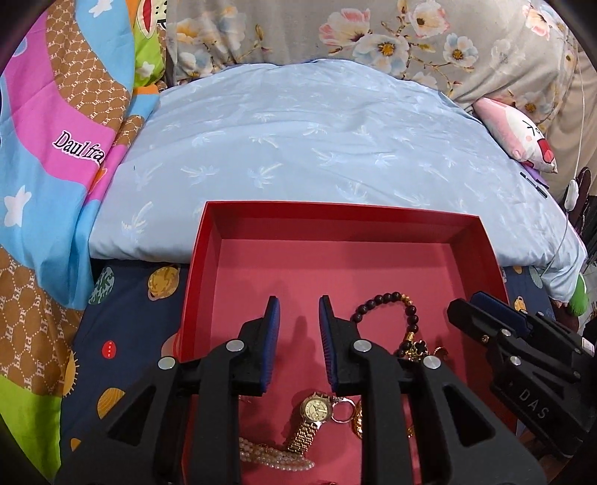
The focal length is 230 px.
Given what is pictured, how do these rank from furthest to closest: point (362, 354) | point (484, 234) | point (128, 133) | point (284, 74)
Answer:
point (284, 74), point (128, 133), point (484, 234), point (362, 354)

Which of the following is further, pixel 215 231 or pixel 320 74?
pixel 320 74

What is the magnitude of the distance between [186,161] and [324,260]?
0.709 feet

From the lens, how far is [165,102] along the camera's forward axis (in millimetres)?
425

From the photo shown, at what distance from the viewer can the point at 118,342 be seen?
0.152m

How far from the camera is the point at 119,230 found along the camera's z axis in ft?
0.615

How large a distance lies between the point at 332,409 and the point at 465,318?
0.108 metres

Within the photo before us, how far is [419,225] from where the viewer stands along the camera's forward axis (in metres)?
0.180

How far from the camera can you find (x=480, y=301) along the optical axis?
0.430ft

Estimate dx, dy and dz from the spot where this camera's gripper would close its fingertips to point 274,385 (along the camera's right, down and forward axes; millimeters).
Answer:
(-17, 64, 5)

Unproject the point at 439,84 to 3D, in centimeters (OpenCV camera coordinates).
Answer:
(58.6, -65.9, 65.3)

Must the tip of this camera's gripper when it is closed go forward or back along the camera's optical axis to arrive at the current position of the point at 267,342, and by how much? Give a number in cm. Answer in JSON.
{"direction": "back", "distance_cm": 4.8}

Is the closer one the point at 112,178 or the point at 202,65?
the point at 112,178

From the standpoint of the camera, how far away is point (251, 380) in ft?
0.217

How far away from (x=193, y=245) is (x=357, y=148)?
0.858ft

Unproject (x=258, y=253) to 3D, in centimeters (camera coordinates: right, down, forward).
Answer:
(-3.3, 0.9, 18.5)

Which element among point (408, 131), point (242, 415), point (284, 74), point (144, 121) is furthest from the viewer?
point (284, 74)

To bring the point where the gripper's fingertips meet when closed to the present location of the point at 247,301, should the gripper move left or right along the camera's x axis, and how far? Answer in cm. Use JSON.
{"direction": "left", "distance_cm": 3.8}

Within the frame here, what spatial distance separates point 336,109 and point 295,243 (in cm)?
38.2

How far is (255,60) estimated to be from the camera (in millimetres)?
655

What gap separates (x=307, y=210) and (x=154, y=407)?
0.146m

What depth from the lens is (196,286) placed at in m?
0.130

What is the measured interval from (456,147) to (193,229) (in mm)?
553

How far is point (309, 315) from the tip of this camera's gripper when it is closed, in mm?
39

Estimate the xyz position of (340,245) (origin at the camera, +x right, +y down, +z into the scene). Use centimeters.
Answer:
(3.6, 0.2, 19.5)

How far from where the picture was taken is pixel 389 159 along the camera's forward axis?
30.5 centimetres

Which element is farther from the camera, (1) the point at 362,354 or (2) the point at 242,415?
(2) the point at 242,415
